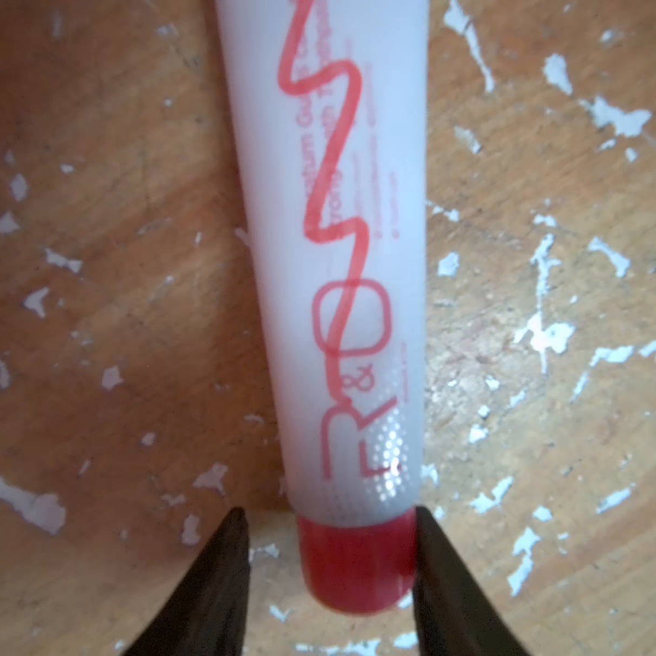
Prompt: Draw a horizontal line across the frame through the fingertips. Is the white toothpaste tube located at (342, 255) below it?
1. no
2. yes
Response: 1

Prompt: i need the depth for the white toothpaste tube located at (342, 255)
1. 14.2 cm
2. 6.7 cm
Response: 2

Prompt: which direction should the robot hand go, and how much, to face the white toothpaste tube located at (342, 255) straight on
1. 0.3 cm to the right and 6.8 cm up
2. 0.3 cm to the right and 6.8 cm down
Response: 1

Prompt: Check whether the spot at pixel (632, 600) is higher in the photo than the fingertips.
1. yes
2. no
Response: 2

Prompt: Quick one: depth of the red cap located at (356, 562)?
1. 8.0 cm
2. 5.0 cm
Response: 1

